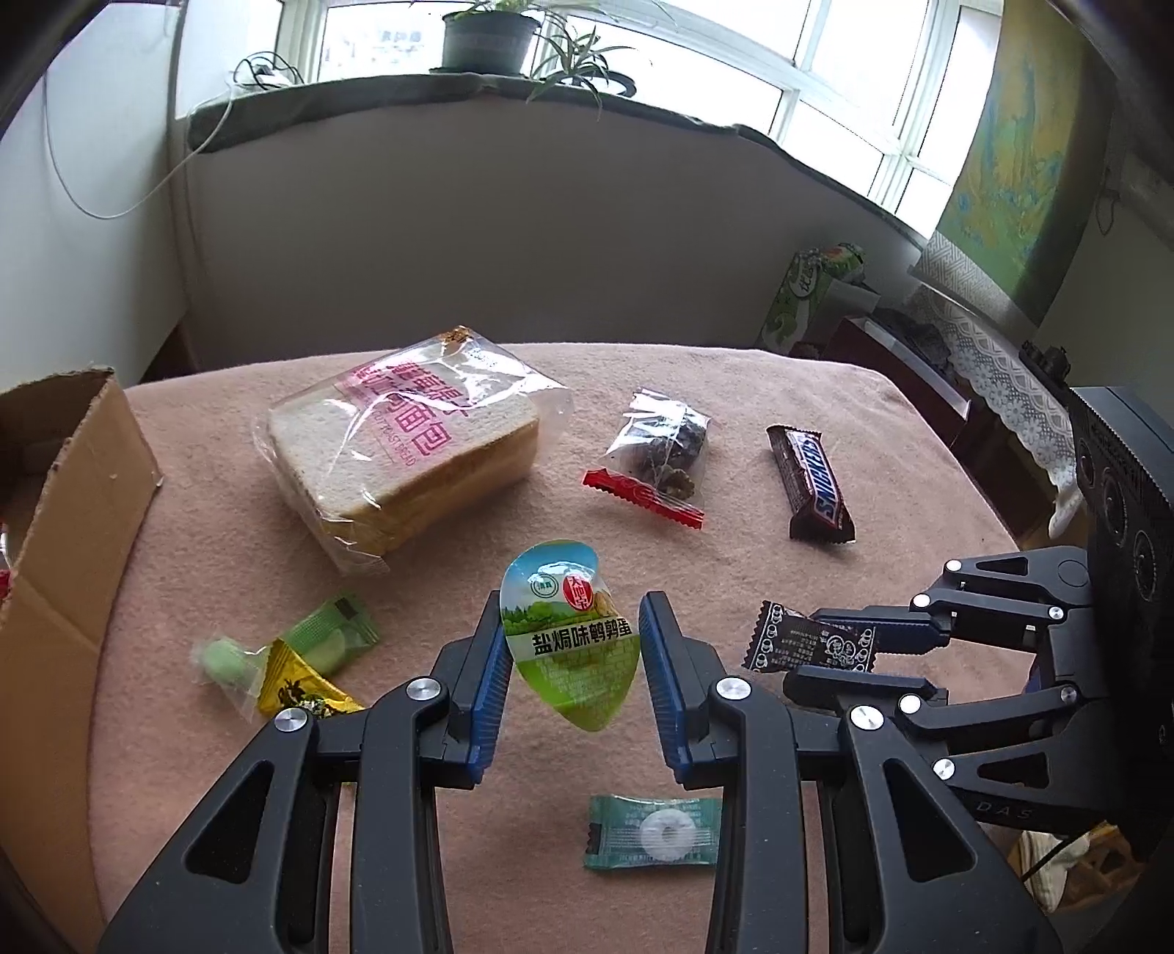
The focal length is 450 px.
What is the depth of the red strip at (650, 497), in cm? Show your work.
Real size: about 5.6 cm
Edge pixels: (586, 472), (703, 519)
Apparent size = sqrt((703 - 586)^2 + (519 - 472)^2) = 126 px
Depth = focal length * real size / apparent size = 450 * 5.6 / 126 = 20.0 cm
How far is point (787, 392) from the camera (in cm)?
30.9
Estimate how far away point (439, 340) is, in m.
0.206
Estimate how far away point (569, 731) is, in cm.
13.3
